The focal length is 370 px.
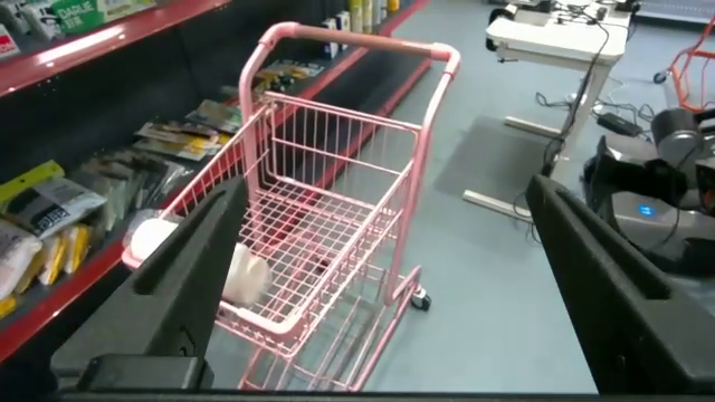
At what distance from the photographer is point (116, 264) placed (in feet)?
2.856

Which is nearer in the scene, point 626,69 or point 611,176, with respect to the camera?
point 611,176

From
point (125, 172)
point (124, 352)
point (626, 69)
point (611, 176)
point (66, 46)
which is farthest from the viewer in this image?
point (626, 69)

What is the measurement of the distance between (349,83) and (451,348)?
4.133ft

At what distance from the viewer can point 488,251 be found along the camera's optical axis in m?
1.421

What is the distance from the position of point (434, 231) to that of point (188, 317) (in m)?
1.446

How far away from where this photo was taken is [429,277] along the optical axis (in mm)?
1338

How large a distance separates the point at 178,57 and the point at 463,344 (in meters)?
1.291

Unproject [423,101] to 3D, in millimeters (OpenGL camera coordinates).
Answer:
(426, 609, -2107)

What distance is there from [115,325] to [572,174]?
1976mm

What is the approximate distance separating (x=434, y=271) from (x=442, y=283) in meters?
0.053

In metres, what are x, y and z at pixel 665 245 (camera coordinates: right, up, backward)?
(1.056, -0.129, -1.201)

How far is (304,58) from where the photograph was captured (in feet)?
4.810

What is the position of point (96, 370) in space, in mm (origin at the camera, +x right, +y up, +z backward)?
(-44, -29, -64)

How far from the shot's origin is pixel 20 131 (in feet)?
2.795

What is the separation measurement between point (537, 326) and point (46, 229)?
139.2 cm

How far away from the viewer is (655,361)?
0.065 metres

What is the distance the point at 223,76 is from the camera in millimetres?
1322

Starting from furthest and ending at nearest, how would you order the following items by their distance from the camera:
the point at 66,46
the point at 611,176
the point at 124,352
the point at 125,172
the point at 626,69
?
1. the point at 626,69
2. the point at 611,176
3. the point at 125,172
4. the point at 66,46
5. the point at 124,352

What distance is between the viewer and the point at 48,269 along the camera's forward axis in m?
0.784

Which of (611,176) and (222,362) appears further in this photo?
(611,176)

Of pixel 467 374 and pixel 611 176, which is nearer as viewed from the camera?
pixel 467 374

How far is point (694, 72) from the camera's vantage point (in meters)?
2.232
